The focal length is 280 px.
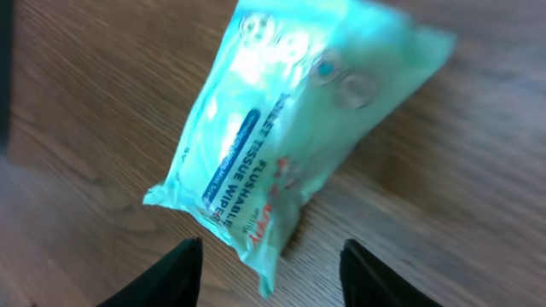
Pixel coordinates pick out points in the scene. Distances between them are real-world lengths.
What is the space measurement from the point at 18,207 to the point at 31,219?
2.6 cm

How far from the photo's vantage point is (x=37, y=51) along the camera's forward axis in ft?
0.76

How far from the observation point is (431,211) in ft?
0.38

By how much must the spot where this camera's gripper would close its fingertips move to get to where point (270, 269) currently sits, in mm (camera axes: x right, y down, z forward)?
(0, 21, 36)

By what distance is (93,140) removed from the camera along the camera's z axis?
213 millimetres

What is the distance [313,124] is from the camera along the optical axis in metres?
0.11

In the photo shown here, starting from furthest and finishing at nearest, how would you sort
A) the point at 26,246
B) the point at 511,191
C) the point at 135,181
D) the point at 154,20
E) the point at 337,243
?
the point at 26,246
the point at 135,181
the point at 154,20
the point at 337,243
the point at 511,191

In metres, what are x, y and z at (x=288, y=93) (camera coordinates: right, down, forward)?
(0.007, -0.022, 0.101)

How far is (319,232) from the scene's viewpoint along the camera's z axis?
0.14 metres

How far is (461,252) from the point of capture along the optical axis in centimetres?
11.1

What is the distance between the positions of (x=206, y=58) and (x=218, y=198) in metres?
0.08

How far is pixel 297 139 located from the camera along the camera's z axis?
10.8 cm

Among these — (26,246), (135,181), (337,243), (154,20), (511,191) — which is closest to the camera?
(511,191)

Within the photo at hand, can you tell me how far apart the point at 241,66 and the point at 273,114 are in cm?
2.3

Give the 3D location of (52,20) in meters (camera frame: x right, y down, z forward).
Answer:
(-0.172, -0.104, 0.216)

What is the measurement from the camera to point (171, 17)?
0.534 feet

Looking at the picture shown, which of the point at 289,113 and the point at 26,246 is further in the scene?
the point at 26,246

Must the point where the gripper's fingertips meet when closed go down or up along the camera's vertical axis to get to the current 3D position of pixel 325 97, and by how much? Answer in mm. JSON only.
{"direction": "up", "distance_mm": 55}

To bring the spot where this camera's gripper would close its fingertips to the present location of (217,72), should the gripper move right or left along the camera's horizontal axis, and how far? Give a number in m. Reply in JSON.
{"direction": "left", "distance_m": 0.022}

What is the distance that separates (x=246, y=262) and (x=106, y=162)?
0.15m

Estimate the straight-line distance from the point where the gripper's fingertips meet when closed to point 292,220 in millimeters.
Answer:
41

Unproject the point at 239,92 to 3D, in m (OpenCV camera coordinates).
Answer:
(-0.012, -0.023, 0.109)

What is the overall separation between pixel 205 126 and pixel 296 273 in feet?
0.30

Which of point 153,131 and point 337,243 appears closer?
point 337,243

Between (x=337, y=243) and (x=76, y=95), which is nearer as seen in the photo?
(x=337, y=243)

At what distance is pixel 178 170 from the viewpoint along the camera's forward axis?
0.12m

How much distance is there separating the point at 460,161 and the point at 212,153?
0.10 meters
